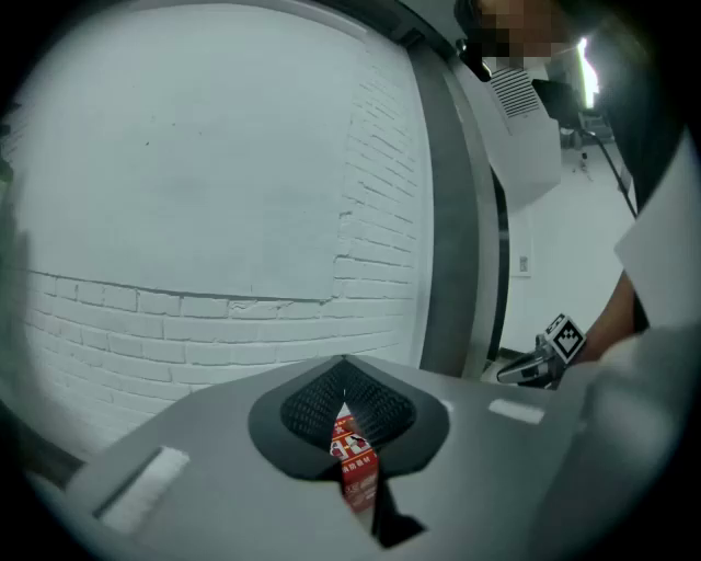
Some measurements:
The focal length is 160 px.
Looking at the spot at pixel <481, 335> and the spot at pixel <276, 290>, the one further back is the spot at pixel <481, 335>.
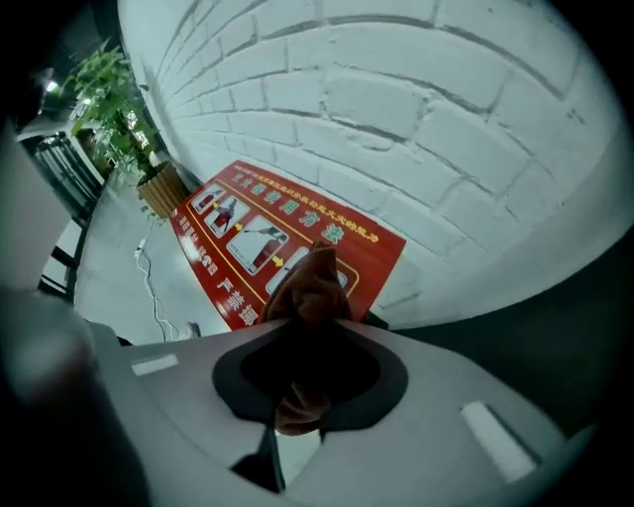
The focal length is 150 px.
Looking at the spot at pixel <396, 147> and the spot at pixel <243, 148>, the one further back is the spot at pixel <243, 148>.
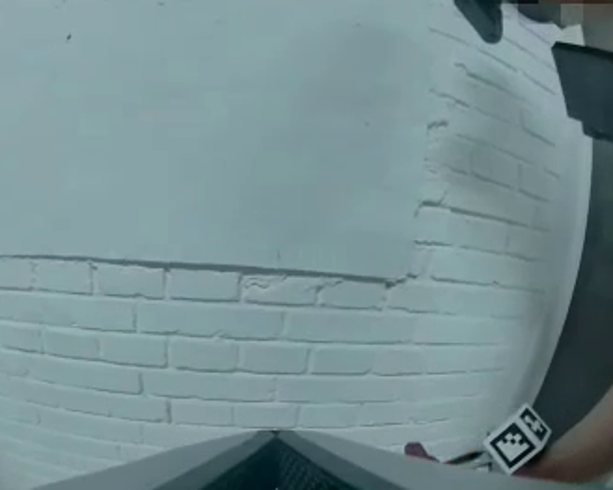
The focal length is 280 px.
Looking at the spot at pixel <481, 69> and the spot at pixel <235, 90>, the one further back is the spot at pixel <481, 69>.
